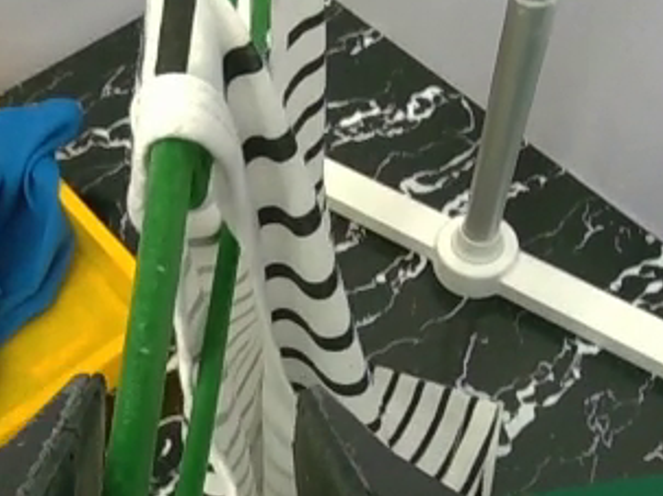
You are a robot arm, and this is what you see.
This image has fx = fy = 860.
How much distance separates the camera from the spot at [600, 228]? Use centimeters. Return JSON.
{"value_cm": 66.7}
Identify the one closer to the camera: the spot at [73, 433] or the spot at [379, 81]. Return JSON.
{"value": "spot at [73, 433]"}
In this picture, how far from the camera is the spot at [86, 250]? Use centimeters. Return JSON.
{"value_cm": 63.3}
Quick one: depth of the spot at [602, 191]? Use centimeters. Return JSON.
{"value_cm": 68.3}
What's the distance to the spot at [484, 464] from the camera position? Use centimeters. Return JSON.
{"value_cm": 55.1}
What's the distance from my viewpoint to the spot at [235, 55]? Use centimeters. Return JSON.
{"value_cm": 14.5}
